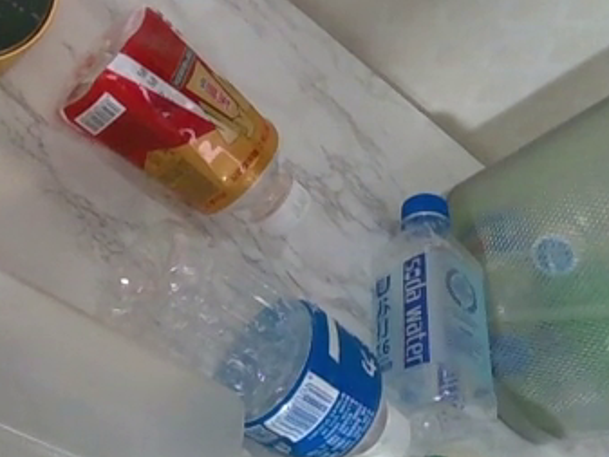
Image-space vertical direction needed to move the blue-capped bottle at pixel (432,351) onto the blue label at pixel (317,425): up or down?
down
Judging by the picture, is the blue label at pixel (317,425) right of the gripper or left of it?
right
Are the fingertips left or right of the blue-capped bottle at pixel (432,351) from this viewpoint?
left
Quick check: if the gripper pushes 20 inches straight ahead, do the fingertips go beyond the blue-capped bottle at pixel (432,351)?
yes
